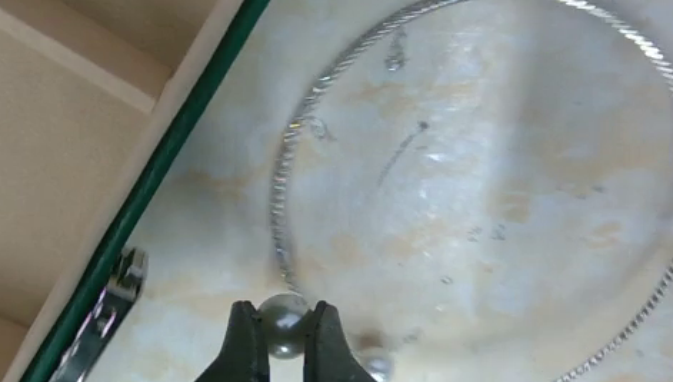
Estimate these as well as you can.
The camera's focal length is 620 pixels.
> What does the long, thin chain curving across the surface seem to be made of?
Silver-coloured metal
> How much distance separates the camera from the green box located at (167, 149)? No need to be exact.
Maybe 9 centimeters.
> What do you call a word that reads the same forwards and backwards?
A palindrome
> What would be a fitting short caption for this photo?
Gripper holding a pearl-like bead near a chain
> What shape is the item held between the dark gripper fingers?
It is round, like a small ball.
